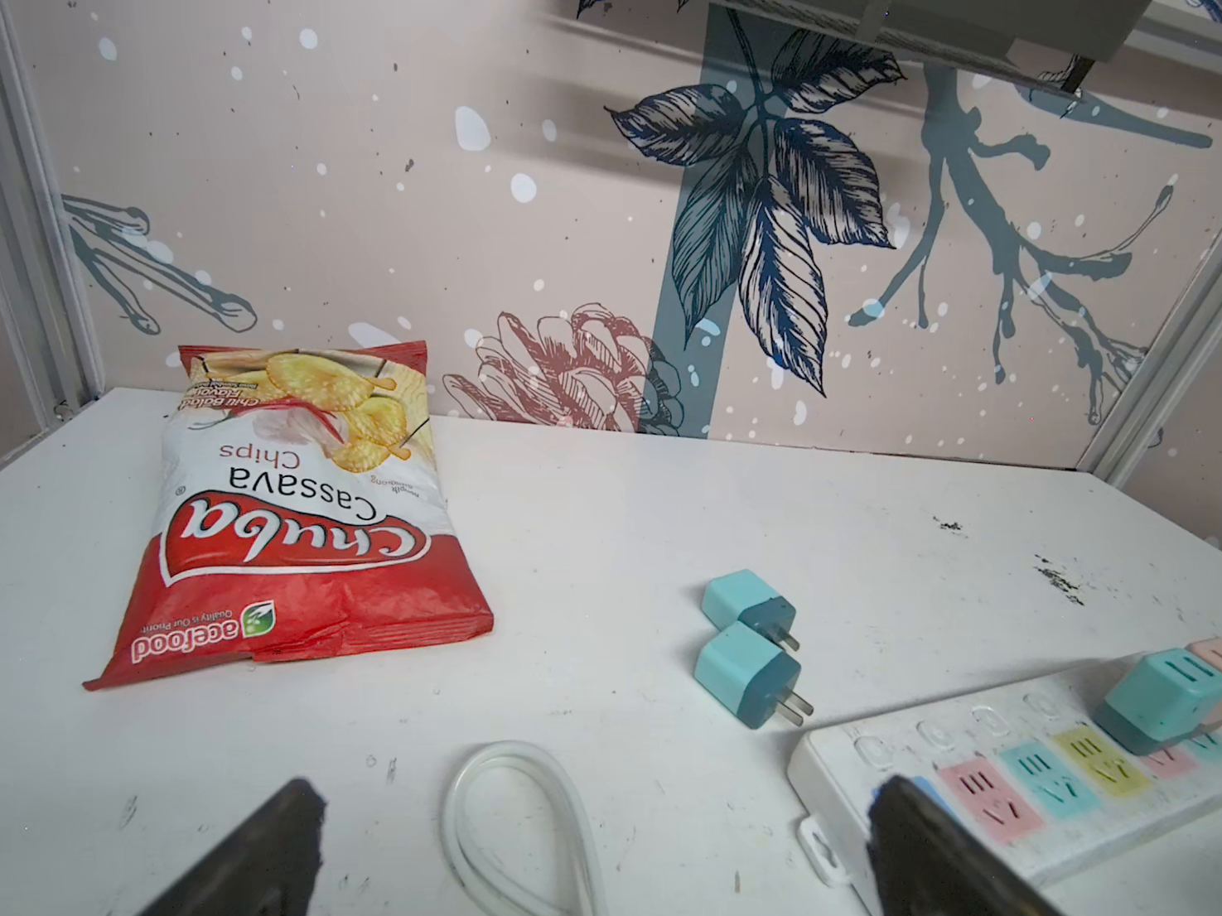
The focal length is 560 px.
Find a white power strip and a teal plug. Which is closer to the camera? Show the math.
White power strip: at (1040, 784), depth ≈ 26.9 cm
Teal plug: at (748, 674), depth ≈ 30.2 cm
Depths: 26.9 < 30.2
Answer: white power strip
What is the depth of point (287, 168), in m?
0.48
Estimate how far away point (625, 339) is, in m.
0.60
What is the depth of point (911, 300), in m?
0.64
